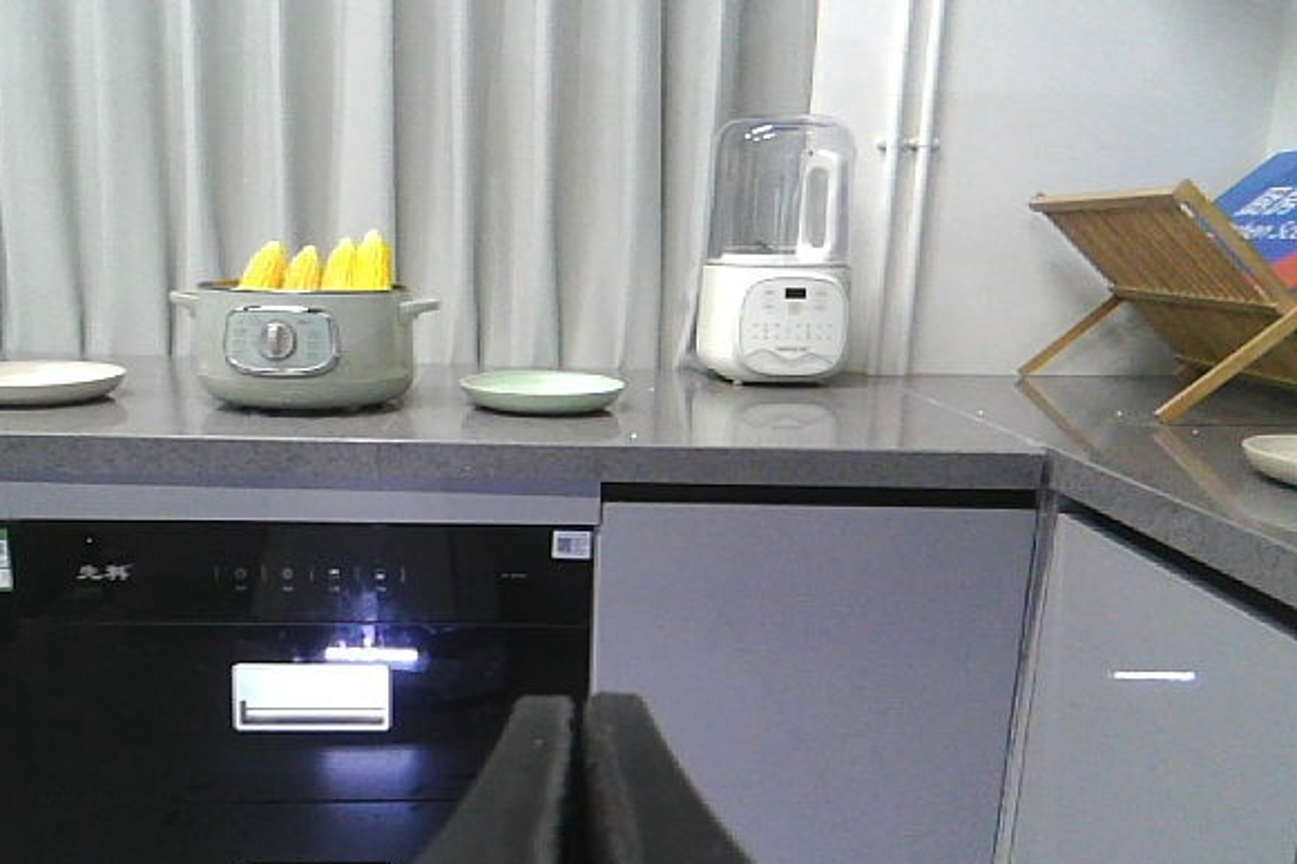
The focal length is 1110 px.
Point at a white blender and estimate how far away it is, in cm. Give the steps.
Pixel: (775, 248)
Edge pixels: (770, 383), (773, 119)
Apparent size = sqrt((773 - 770)^2 + (383 - 119)^2) = 264 px
Real size ≈ 36.9 cm
Distance from the camera = focal length * real size / apparent size = 1110 * 36.9 / 264 = 155.1 cm
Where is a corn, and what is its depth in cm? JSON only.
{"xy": [309, 266], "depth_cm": 136.3}
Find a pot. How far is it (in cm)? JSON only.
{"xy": [298, 340], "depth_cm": 118.3}
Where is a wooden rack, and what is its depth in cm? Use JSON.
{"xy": [1173, 280], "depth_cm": 148.1}
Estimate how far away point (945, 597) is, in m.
1.19
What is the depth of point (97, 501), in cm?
108.2
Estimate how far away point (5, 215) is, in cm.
164.9
